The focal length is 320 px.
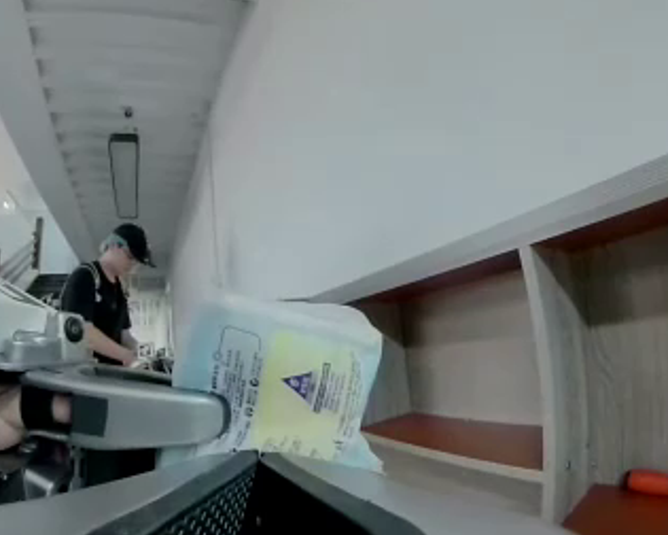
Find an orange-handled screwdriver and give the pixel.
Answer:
[662, 482]

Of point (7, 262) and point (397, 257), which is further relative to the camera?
point (7, 262)

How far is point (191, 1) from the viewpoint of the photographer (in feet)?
4.05

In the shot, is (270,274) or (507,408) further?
(270,274)

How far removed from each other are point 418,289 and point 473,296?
8.1 centimetres

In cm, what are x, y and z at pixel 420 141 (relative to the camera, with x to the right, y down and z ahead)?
(15.6, -21.9, 55.4)

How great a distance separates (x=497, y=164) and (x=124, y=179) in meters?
2.20

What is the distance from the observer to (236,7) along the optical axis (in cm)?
134.2

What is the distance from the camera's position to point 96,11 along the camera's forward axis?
106.9cm

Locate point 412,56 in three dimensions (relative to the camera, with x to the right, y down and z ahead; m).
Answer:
(0.158, -0.389, 0.553)

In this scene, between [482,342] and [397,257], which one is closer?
[482,342]

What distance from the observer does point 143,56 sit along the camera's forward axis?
4.604ft

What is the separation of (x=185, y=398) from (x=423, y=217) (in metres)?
0.50

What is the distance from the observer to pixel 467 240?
1.554ft

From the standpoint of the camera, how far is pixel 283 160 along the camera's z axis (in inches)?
39.70

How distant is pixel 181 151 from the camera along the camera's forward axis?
2.18m

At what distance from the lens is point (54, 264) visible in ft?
12.52

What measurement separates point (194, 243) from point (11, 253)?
11.056 feet
